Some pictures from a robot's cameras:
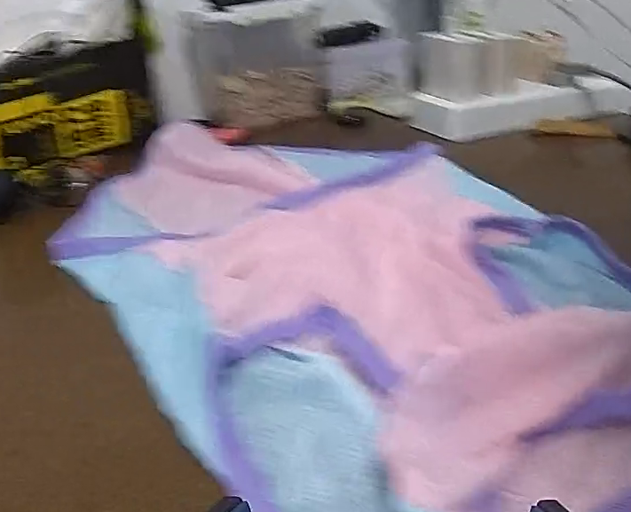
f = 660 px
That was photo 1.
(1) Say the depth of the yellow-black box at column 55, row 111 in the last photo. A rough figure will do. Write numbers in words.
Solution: Fifty-eight centimetres.
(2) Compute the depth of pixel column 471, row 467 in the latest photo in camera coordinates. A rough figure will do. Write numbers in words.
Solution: Eighteen centimetres.
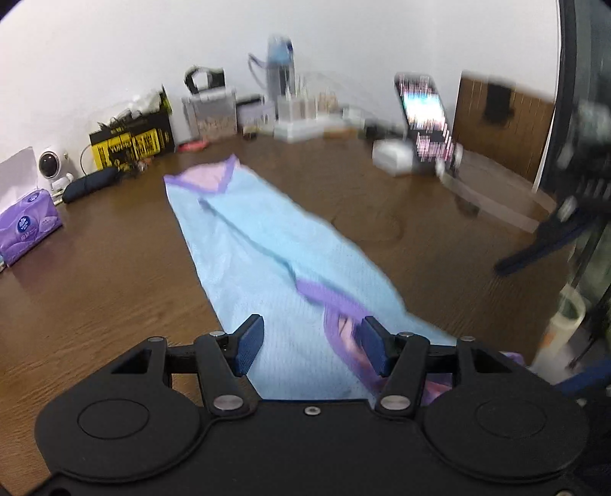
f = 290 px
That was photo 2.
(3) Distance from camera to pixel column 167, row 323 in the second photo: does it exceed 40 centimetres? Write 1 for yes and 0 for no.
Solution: 0
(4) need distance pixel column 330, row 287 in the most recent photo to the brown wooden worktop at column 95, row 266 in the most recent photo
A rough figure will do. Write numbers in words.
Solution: Twenty-seven centimetres.
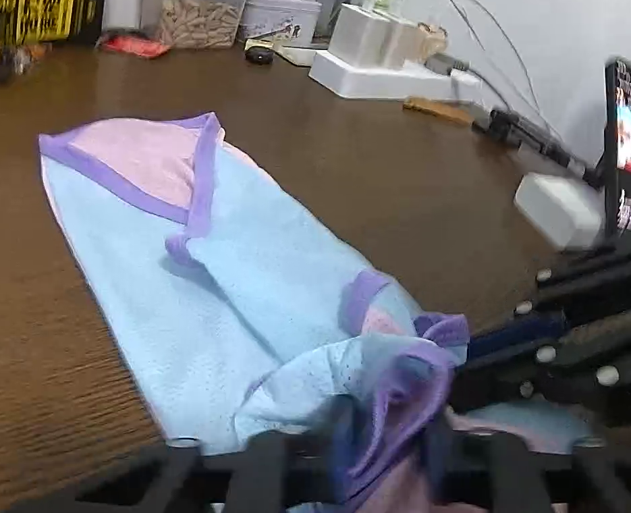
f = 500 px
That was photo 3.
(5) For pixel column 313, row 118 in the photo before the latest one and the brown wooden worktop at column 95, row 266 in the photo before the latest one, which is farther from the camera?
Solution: Pixel column 313, row 118 in the photo before the latest one.
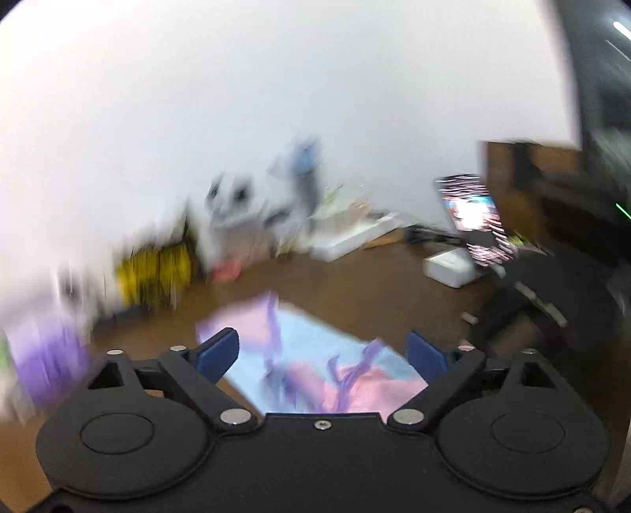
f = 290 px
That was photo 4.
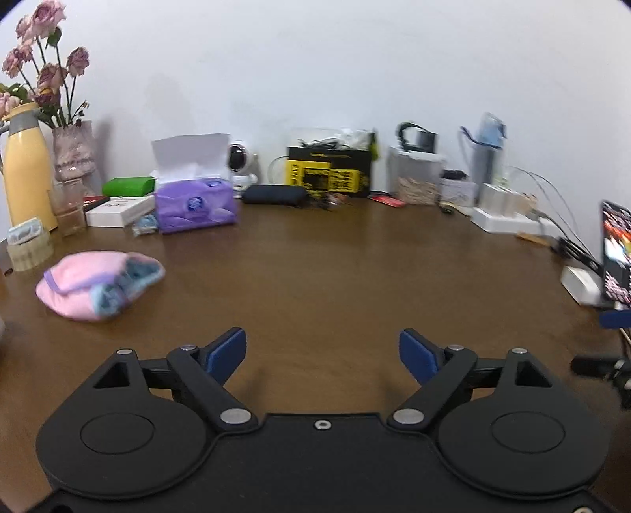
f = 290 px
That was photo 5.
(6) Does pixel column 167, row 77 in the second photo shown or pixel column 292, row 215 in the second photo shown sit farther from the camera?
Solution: Pixel column 167, row 77 in the second photo shown.
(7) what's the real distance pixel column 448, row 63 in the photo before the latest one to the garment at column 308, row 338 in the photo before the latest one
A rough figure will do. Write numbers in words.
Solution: One hundred twenty-eight centimetres.
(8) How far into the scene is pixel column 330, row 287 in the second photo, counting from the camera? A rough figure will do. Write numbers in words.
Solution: Twenty-one centimetres.
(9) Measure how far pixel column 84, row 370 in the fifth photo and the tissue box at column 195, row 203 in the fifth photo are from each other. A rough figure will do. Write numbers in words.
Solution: Thirty-three centimetres.
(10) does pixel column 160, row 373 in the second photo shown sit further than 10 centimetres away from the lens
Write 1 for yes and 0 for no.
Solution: 0
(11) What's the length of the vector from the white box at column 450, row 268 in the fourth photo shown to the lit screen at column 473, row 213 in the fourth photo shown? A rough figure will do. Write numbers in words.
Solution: Ten centimetres.
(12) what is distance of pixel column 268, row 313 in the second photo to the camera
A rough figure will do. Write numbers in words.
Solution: Twenty centimetres.
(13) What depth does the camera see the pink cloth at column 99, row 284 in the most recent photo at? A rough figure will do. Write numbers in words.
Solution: Twenty-four centimetres.
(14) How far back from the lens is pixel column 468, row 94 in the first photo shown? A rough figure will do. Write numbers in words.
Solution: Fifty-six centimetres.
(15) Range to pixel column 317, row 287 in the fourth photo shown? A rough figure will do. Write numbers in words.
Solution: Forty-seven centimetres.
